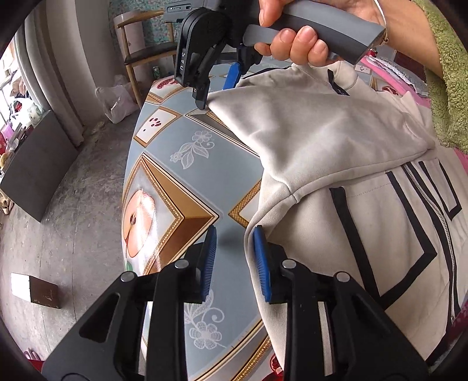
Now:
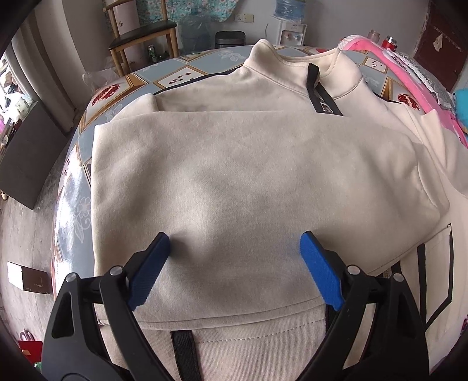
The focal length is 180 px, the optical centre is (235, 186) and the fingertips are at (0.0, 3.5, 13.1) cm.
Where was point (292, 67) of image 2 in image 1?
[319, 71]
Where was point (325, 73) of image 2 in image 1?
[335, 75]
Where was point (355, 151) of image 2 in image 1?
[370, 113]
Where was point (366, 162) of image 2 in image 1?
[377, 118]
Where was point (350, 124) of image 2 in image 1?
[362, 101]
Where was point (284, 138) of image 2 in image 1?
[335, 107]
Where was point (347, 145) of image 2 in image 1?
[365, 110]
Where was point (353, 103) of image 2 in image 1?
[357, 92]
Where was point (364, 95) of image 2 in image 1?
[362, 87]
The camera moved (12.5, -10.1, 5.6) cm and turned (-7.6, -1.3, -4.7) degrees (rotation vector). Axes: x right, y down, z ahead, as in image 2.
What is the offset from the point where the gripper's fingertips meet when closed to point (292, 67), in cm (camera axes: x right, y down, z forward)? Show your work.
In image 1: (319, 71)
Lens distortion: too large to triangulate
Depth ≈ 19.3 cm
Right of the camera ≈ 7.6 cm
Down from the camera ≈ -15.9 cm
From the fingertips = (right, down, depth) − fingertips = (7.6, -15.9, 19.3) − (0.0, 3.5, 13.1) = (7.6, -19.4, 6.2) cm
Would the fingertips close on that exact spot? no
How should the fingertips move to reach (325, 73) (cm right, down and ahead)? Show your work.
In image 1: (335, 75)
Lens distortion: too large to triangulate
Depth ≈ 20.7 cm
Right of the camera ≈ 13.7 cm
Down from the camera ≈ -17.1 cm
From the fingertips = (right, down, depth) − fingertips = (13.7, -17.1, 20.7) − (0.0, 3.5, 13.1) = (13.7, -20.6, 7.6) cm
Would the fingertips close on that exact spot? no
